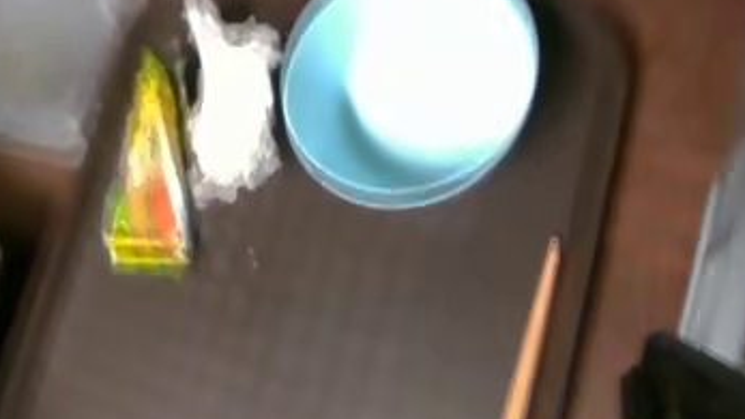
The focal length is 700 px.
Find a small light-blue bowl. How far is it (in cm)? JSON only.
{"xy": [413, 48], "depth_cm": 35.8}
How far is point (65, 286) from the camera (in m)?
0.429
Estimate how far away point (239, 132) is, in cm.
37.8
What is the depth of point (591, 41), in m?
0.334
